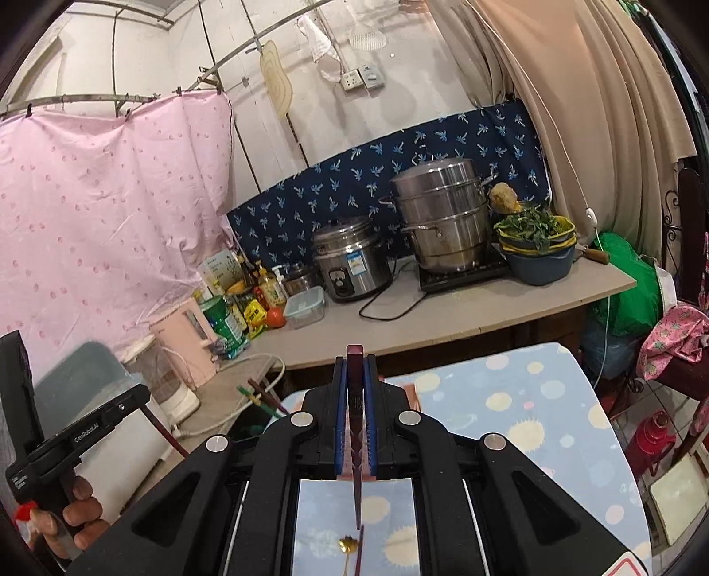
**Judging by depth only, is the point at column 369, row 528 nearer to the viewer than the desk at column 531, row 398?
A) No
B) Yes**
B

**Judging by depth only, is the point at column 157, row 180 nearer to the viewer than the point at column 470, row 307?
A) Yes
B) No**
B

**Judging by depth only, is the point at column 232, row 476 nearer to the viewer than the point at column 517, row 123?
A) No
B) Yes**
B

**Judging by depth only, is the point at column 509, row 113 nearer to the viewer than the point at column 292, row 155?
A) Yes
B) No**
A

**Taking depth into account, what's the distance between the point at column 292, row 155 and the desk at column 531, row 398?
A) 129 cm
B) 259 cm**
A

